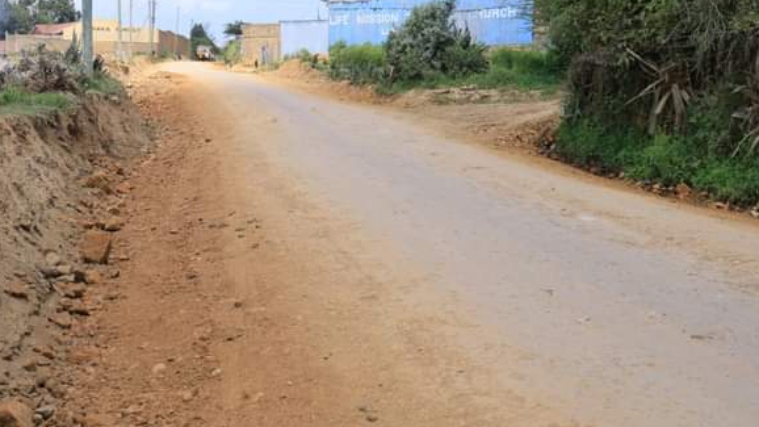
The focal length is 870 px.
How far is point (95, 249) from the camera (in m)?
7.859
